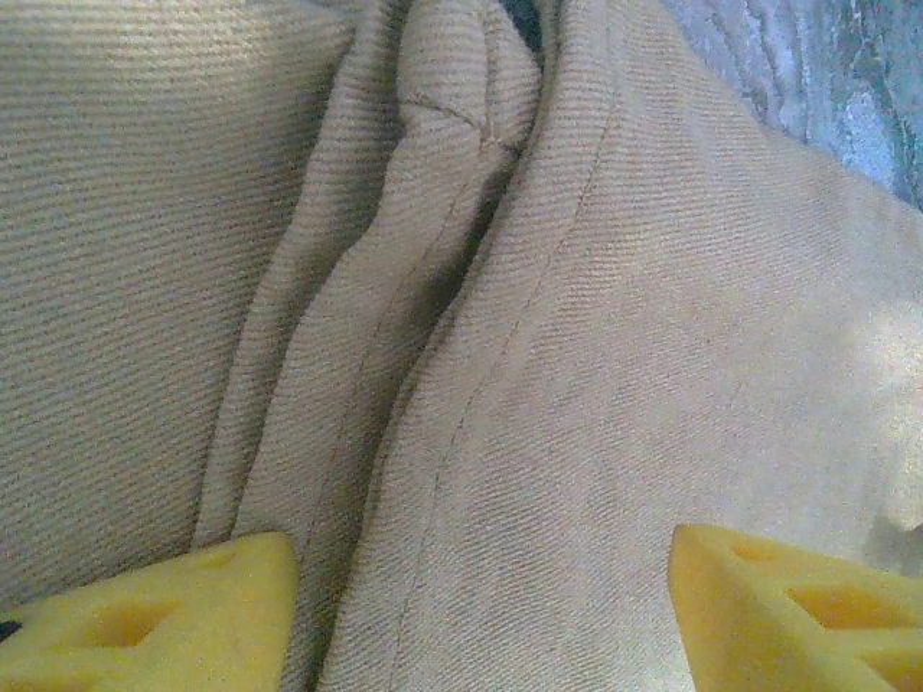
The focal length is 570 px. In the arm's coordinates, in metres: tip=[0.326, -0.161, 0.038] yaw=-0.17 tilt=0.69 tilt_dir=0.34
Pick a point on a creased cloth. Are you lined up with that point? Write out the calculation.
Creased cloth: at (395, 287)
Going straight down, the gripper lands at: (423, 523)
Gap right in the image ≈ -0.006 m
Gap up in the image ≈ 0.044 m
Image right, in the arm's axes = (cos(yaw), sin(yaw)) = (cos(-0.17), sin(-0.17)) = (0.986, -0.169)
Image up, in the arm's axes = (-sin(yaw), cos(yaw)) = (0.169, 0.986)
Move = gap right × image right + gap up × image up = -0.006 × (0.986, -0.169) + 0.044 × (0.169, 0.986) = (0.002, 0.044) m
New position = tip + move = (0.326, -0.161) + (0.002, 0.044) = (0.328, -0.117) m
Length of the move = √(0.002² + 0.044²) = 0.044 m
Lined up (within 0.02 m)? 0.044 ≥ 0.02, so no
